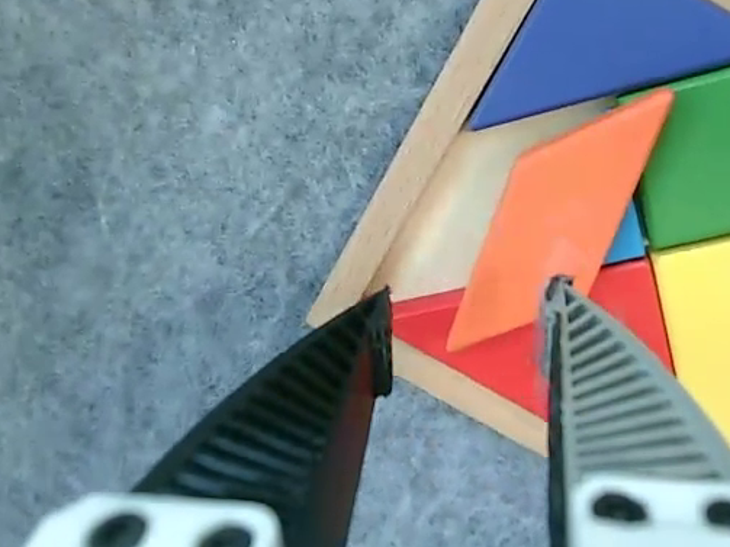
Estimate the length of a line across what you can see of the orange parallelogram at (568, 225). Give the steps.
Actual size ≈ 2.6 cm
Edges: (502, 197), (611, 244)
Size in the image = √((611 − 502)² + (244 − 197)²) = 119 px
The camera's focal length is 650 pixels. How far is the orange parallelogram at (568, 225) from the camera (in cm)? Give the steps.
Distance from the camera = focal length × actual size ÷ size in the image = 650 × 2.6 ÷ 119 = 14.2 cm
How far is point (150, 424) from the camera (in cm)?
19.1
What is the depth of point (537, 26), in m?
0.140
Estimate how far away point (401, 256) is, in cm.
16.4
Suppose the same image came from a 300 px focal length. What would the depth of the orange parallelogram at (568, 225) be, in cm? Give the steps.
Distance from the camera = focal length × actual size ÷ size in the image = 300 × 2.6 ÷ 119 = 6.6 cm
